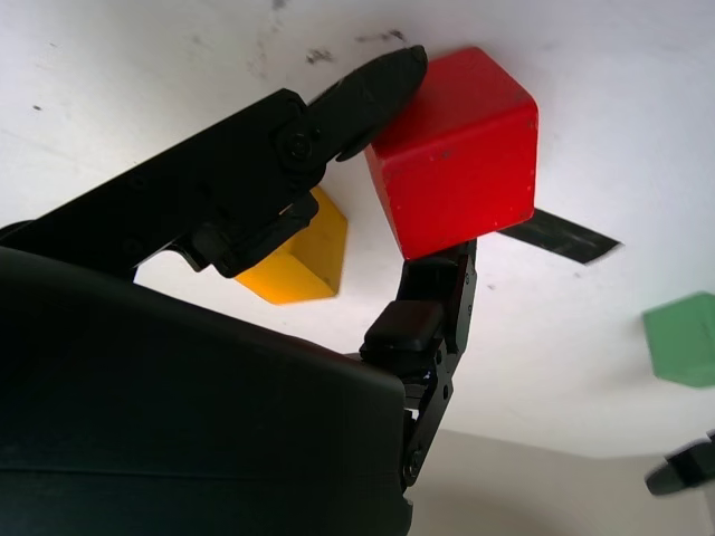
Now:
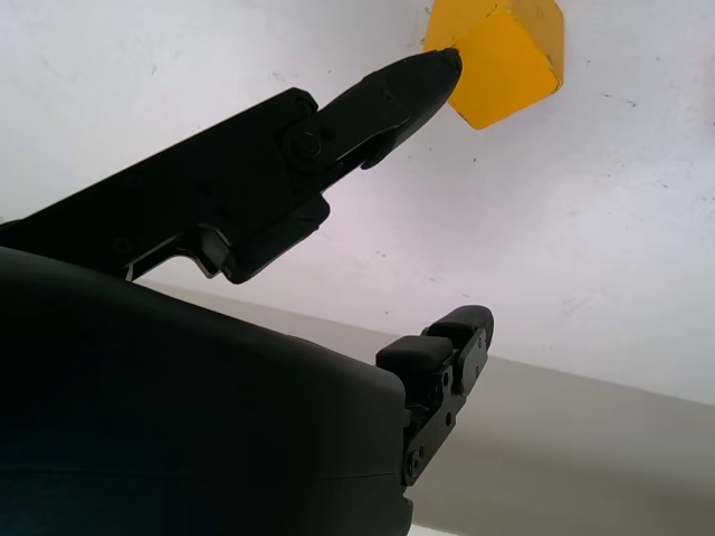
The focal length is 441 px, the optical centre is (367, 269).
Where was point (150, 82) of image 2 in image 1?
out of view
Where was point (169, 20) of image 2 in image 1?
out of view
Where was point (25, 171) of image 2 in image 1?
out of view
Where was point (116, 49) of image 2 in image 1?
out of view
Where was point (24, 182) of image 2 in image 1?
out of view
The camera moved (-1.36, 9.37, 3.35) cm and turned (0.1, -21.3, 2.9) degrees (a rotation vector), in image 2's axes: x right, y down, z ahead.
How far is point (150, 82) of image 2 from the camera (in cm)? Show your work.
Same point in image 1: out of view, so can't triangulate
Depth by eye ≈ 31.7 cm
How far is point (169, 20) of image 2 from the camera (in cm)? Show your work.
Same point in image 1: out of view, so can't triangulate
Depth by eye ≈ 26.8 cm
